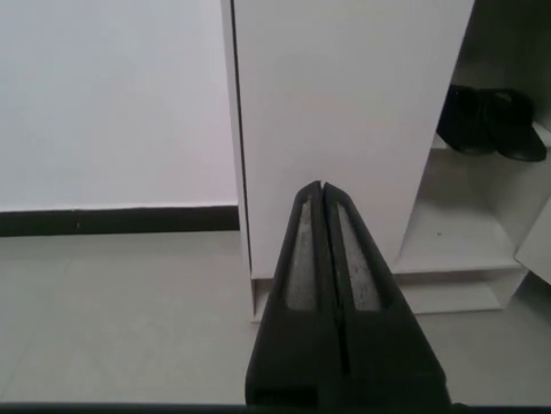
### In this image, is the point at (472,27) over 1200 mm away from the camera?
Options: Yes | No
No

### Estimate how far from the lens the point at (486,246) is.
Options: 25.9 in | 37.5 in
25.9 in

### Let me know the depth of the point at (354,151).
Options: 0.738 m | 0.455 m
0.455 m

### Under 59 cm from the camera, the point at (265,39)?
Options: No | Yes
Yes

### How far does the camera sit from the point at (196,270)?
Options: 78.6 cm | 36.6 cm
78.6 cm

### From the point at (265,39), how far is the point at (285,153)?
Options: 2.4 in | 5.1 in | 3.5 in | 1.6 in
5.1 in

